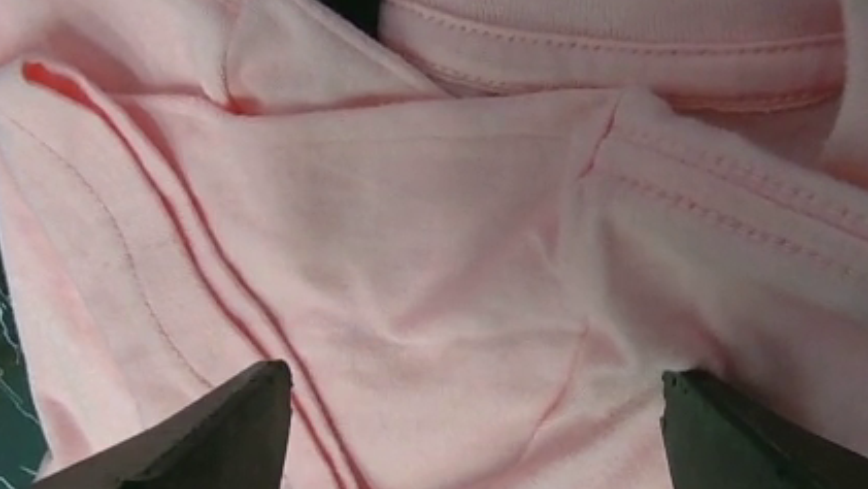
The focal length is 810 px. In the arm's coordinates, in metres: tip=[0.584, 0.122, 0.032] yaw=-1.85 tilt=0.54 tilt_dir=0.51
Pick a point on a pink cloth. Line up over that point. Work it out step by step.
Pink cloth: pixel (598, 174)
Where the gripper would land: (483, 359)
Error right in the picture ≈ 0.020 m
Error up in the picture ≈ 0.041 m
Picture right, in the arm's axes = (cos(yaw), sin(yaw)) = (cos(-1.85), sin(-1.85)) = (-0.276, -0.961)
Picture up, in the arm's axes = (-sin(yaw), cos(yaw)) = (0.961, -0.276)
Move = error right × picture right + error up × picture up = 0.020 × (-0.276, -0.961) + 0.041 × (0.961, -0.276) = (0.034, -0.031) m
Target = tip + move = (0.584, 0.122) + (0.034, -0.031) = (0.618, 0.091) m
Length of the move = √(0.034² + (-0.031)²) = 0.046 m
Already lined up (within 0.02 m)? 0.046 ≥ 0.02, so no
